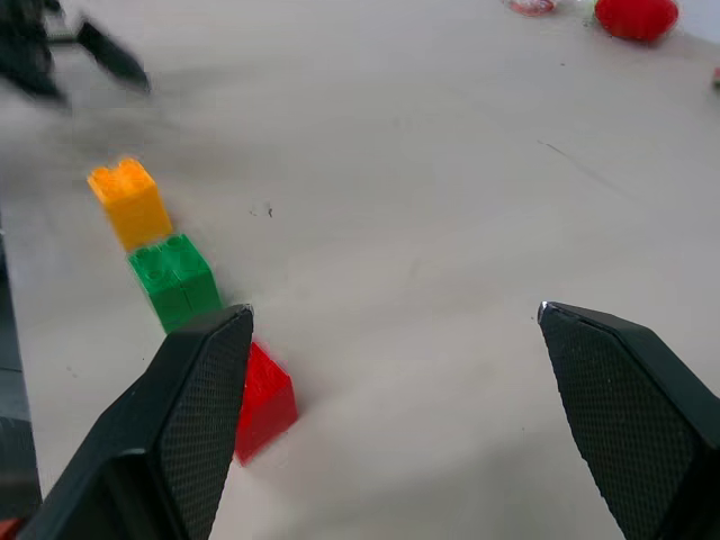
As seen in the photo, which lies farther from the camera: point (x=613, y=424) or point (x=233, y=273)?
Point (x=233, y=273).
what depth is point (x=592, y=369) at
Around 3.2 inches.
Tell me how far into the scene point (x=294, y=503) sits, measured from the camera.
Around 6.6 inches.
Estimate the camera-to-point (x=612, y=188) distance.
Around 12.6 inches.
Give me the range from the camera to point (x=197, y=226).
Around 11.0 inches.
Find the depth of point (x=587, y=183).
Around 12.7 inches.
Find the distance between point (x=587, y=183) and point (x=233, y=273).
Around 10.1 inches.
